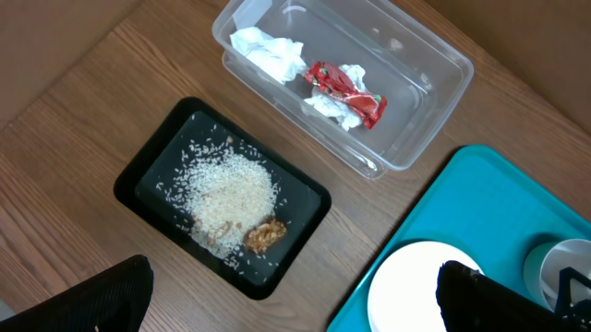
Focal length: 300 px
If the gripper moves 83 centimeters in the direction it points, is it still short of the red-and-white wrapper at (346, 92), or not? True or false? False.
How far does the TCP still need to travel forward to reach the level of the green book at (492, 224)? I don't see the green book anywhere in the frame.
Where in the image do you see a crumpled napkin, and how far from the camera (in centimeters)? (268, 53), 45.5 centimeters
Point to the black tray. (125, 184)
